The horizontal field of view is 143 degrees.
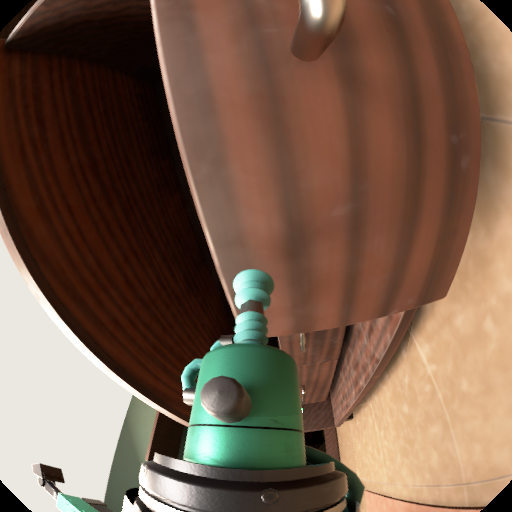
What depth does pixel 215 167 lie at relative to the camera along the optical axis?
0.108 m

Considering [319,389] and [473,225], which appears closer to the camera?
[473,225]

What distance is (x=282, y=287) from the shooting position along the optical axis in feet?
0.500

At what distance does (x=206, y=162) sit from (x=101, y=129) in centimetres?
71.5

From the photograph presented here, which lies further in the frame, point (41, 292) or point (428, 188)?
point (41, 292)

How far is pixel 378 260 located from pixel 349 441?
165.0cm

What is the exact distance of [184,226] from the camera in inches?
43.40

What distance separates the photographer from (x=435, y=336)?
12.91 inches

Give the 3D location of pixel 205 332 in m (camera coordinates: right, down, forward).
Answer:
(-0.305, 0.462, 1.154)

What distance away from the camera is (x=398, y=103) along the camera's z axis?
3.06 inches

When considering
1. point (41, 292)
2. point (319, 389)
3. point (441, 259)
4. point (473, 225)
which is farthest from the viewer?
point (319, 389)

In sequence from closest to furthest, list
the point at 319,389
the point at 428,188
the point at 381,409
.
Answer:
1. the point at 428,188
2. the point at 381,409
3. the point at 319,389

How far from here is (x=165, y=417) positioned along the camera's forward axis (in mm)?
1793

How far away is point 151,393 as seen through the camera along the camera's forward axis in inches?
21.83

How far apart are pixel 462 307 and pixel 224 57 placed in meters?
0.499

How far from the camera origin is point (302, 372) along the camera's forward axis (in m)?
0.815

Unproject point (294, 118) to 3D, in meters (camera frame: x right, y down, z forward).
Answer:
(0.021, -0.074, 0.092)

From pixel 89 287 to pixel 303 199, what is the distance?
0.583 meters

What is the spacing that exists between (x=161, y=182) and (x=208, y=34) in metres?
0.956

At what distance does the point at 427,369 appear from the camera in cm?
33.9

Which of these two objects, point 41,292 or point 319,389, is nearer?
point 41,292

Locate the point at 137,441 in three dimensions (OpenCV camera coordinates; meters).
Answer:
(-1.755, 2.747, 1.770)

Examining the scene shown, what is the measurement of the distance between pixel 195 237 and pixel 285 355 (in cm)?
124.7
